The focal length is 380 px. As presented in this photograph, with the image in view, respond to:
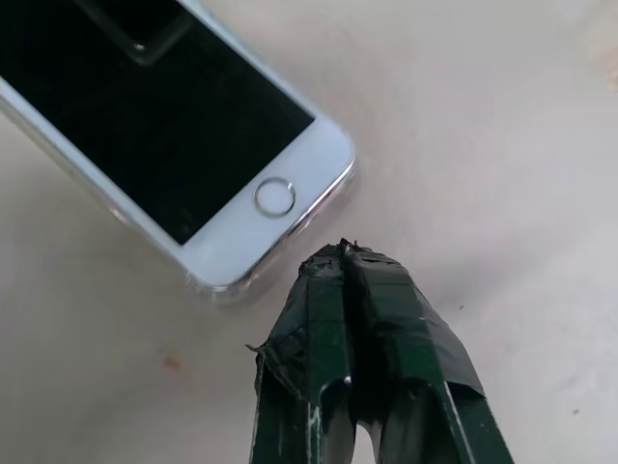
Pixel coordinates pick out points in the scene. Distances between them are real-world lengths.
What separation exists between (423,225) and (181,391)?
8.5 centimetres

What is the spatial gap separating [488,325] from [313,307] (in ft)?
0.254

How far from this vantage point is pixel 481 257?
0.401 feet

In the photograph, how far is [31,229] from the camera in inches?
3.95

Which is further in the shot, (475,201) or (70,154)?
(475,201)

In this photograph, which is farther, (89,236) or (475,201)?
(475,201)

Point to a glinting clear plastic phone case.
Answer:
[208,282]

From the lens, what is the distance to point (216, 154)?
0.101m

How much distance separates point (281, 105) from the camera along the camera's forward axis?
0.107m

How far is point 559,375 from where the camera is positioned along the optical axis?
0.386 feet

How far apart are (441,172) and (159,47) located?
0.095 metres

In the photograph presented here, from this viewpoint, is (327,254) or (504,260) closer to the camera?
(327,254)

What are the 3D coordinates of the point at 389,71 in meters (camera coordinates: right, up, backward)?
(0.030, 0.057, -0.133)

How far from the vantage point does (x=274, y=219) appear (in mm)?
99

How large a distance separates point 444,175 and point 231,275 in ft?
0.259

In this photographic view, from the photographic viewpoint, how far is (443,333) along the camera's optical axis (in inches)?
2.52

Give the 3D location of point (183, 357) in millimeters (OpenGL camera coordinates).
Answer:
(-31, -32, -98)

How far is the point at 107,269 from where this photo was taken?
0.333 feet
